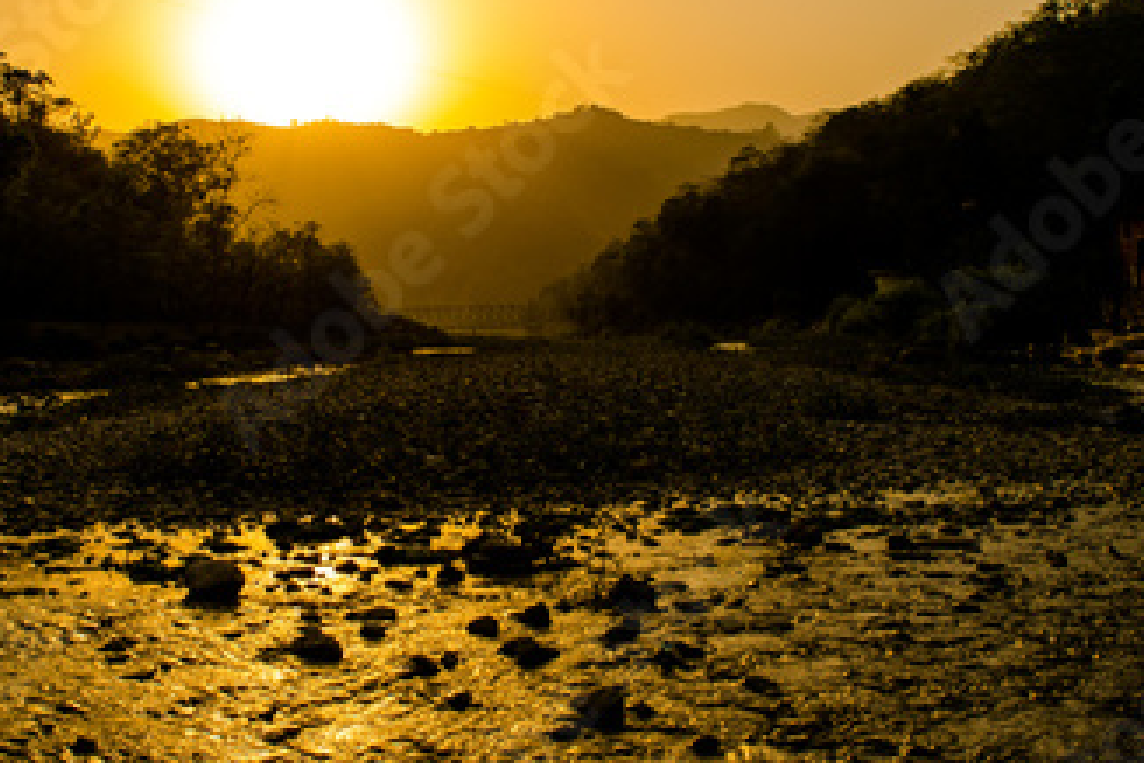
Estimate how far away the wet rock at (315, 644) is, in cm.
506.6
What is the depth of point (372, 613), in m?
5.641
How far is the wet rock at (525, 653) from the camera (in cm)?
495.7
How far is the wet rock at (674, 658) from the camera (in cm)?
494.9
